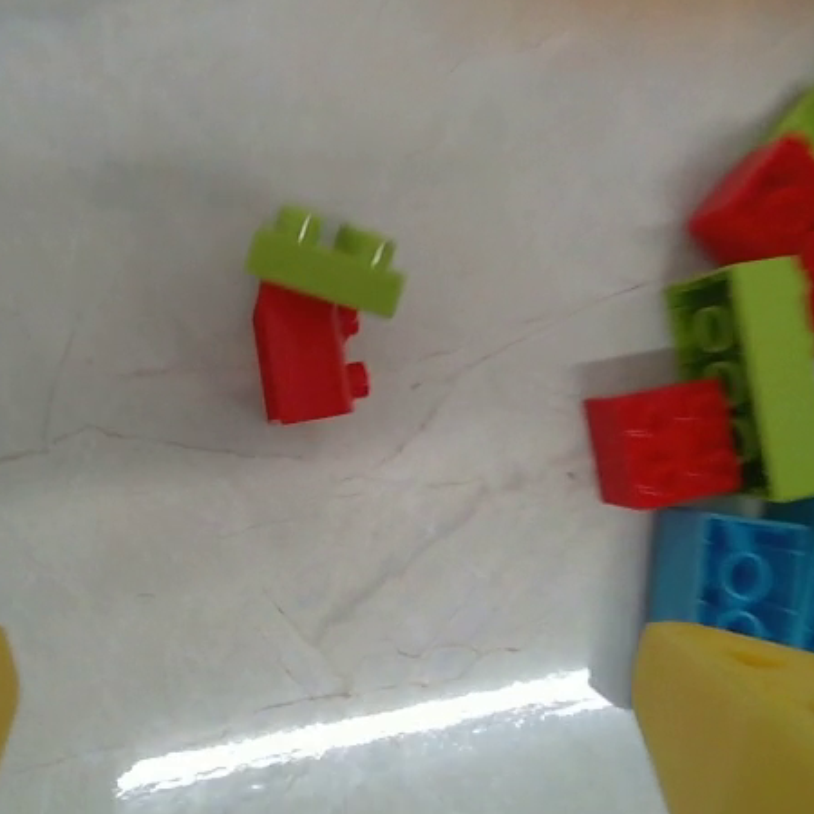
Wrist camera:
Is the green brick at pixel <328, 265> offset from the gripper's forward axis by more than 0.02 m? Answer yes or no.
yes
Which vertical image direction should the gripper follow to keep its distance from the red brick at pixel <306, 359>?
down
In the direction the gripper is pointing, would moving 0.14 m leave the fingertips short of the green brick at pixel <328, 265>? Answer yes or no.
no
